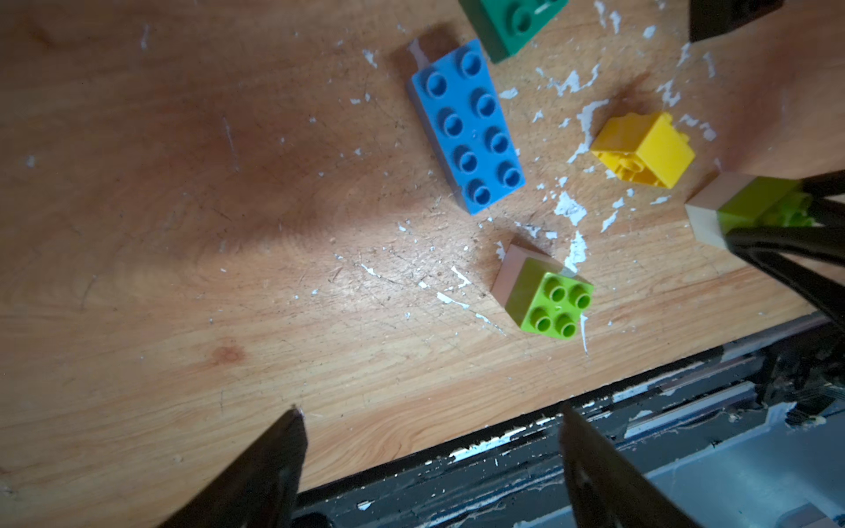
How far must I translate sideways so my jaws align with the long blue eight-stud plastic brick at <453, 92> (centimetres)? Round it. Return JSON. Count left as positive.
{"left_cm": -1}
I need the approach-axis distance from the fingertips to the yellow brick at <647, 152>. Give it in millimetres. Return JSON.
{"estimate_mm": 84}
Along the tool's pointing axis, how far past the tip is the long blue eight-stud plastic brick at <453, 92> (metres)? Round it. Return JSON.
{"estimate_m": 0.08}
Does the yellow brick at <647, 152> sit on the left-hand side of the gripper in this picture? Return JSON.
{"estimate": false}
